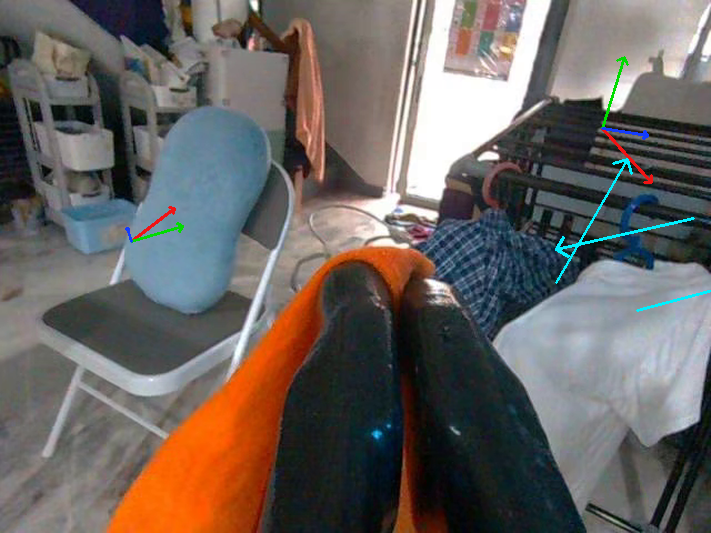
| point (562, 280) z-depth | 29.2 inches |
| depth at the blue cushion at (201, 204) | 38.6 inches |
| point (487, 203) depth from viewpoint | 29.6 inches |
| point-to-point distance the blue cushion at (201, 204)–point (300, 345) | 37.7 inches |
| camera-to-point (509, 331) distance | 24.7 inches |
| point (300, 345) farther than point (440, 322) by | 0.9 inches |
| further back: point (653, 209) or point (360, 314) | point (653, 209) |
